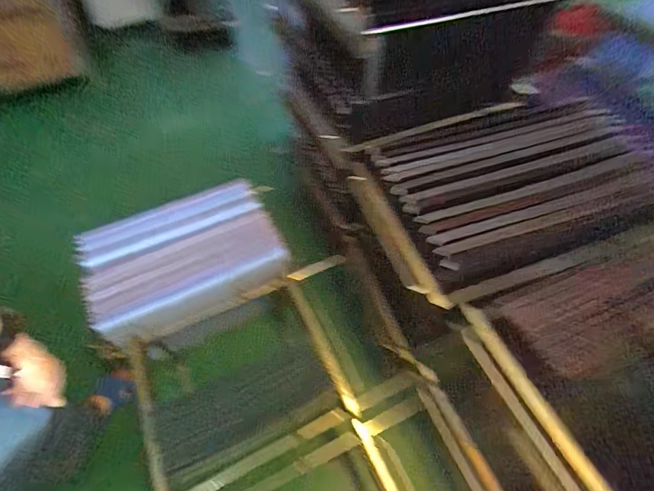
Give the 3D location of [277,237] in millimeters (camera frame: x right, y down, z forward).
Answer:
(-144, -23, 1073)

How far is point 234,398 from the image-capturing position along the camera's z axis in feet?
2.985

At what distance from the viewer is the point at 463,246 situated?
673mm

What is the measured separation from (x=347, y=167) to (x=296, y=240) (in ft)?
0.828

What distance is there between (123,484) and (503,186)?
112.0cm

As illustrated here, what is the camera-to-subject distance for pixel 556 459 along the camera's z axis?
574 millimetres

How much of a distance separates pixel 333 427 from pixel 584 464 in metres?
0.474

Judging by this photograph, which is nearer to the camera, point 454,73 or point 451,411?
point 454,73

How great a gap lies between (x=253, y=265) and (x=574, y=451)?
30.62 inches

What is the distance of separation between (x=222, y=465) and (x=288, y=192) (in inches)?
29.16

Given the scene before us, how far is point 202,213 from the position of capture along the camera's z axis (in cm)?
104.4

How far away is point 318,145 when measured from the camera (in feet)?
3.406

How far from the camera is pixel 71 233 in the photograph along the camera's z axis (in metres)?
0.981

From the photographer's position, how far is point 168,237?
1.009 meters

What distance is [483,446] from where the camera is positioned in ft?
2.789

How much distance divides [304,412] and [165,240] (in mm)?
572

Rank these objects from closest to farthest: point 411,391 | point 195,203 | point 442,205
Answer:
point 442,205 → point 411,391 → point 195,203

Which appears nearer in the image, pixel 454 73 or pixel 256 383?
pixel 454 73

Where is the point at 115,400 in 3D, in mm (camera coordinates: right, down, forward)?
(-579, 424, 1018)

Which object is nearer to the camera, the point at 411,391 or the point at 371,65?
the point at 371,65

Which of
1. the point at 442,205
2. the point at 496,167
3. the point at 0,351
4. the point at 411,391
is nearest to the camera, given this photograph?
the point at 0,351

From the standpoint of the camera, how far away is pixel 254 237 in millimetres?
1049

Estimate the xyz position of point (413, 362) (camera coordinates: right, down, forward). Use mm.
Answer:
(216, 291, 922)
